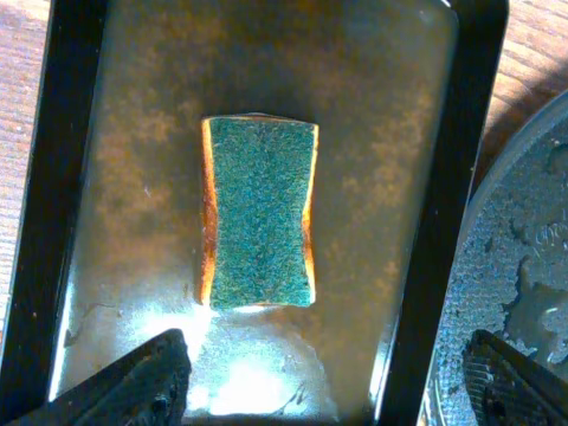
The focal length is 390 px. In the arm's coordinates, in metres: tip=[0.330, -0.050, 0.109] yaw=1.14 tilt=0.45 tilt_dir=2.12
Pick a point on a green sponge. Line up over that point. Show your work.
Green sponge: at (259, 147)
Spot straight below the gripper: (277, 271)
Offset right in the image ≈ -0.007 m
Offset up in the image ≈ 0.056 m
Image right, in the arm's axes = (cos(yaw), sin(yaw)) = (cos(1.14), sin(1.14)) = (0.418, 0.909)
Image up, in the arm's axes = (-sin(yaw), cos(yaw)) = (-0.909, 0.418)
Move = offset right * image right + offset up * image up = -0.007 * (0.418, 0.909) + 0.056 * (-0.909, 0.418) = (-0.054, 0.017) m
Goal = tip + move = (0.330, -0.050) + (-0.054, 0.017) = (0.276, -0.033) m
Length of the move = sqrt((-0.054)^2 + 0.017^2) = 0.057 m
Lined up already (within 0.02 m)? 0.057 >= 0.02, so no
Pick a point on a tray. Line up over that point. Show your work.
Tray: at (375, 69)
Spot straight below the gripper: (277, 271)
Offset right in the image ≈ 0.057 m
Offset up in the image ≈ 0.102 m
Image right, in the arm's axes = (cos(yaw), sin(yaw)) = (cos(1.14), sin(1.14)) = (0.418, 0.909)
Image up, in the arm's axes = (-sin(yaw), cos(yaw)) = (-0.909, 0.418)
Move = offset right * image right + offset up * image up = 0.057 * (0.418, 0.909) + 0.102 * (-0.909, 0.418) = (-0.069, 0.094) m
Goal = tip + move = (0.330, -0.050) + (-0.069, 0.094) = (0.261, 0.044) m
Length of the move = sqrt((-0.069)^2 + 0.094^2) = 0.117 m
Lined up already (within 0.02 m)? 0.117 >= 0.02, so no
